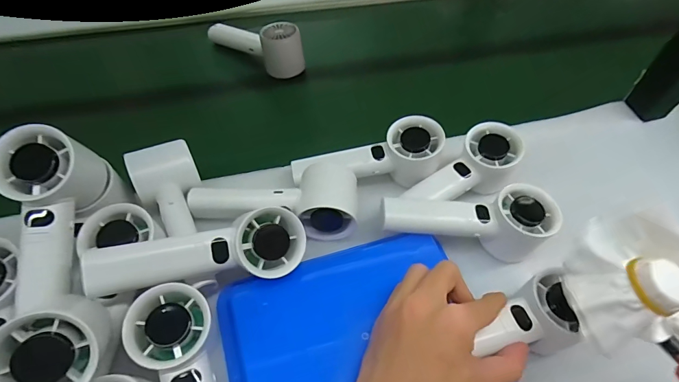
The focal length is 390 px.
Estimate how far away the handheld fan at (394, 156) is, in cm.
41.2
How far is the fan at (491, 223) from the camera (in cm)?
36.3
